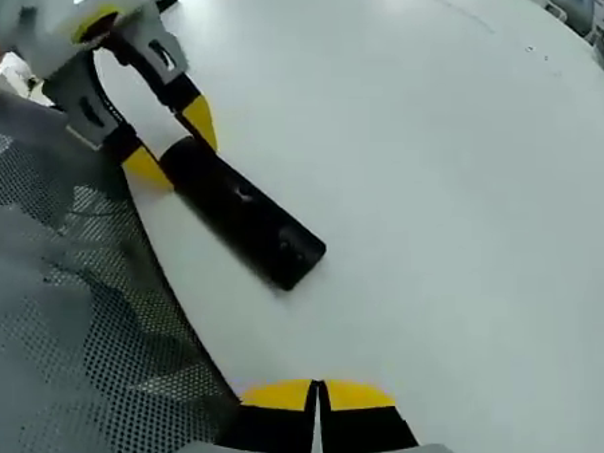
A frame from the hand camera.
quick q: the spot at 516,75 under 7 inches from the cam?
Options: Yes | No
No
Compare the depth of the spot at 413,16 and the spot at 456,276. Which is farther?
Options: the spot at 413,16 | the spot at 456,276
the spot at 413,16
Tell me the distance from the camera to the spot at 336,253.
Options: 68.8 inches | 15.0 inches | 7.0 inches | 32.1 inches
7.0 inches
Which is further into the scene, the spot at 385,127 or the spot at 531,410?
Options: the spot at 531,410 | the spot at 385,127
the spot at 385,127
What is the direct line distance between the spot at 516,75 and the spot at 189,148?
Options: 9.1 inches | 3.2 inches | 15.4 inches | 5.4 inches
15.4 inches
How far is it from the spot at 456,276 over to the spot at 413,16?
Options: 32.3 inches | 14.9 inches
14.9 inches
